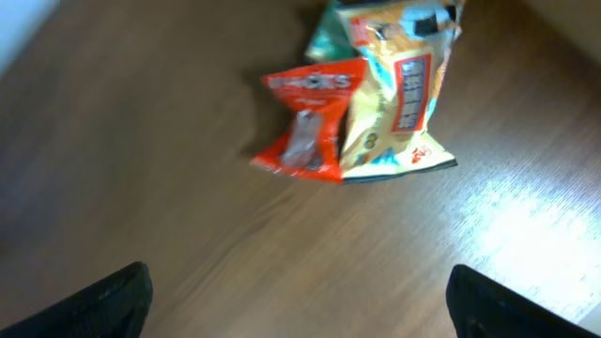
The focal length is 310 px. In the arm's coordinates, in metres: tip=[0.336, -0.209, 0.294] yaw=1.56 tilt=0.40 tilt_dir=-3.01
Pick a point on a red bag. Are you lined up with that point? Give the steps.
Red bag: pixel (315, 88)
Where the gripper would land: (313, 187)
Error right in the image ~ 0.003 m
Error up in the image ~ 0.116 m
Image right, in the arm's axes = (cos(yaw), sin(yaw)) = (cos(1.56), sin(1.56)) = (0.011, 1.000)
Image up, in the arm's axes = (-sin(yaw), cos(yaw)) = (-1.000, 0.011)
Move = error right * image right + error up * image up = 0.003 * (0.011, 1.000) + 0.116 * (-1.000, 0.011) = (-0.116, 0.004) m
New position = tip + move = (0.336, -0.209) + (-0.116, 0.004) = (0.220, -0.205) m
Distance to move = sqrt((-0.116)**2 + 0.004**2) = 0.116 m
Lined up (within 0.02 m)? 0.116 >= 0.02, so no
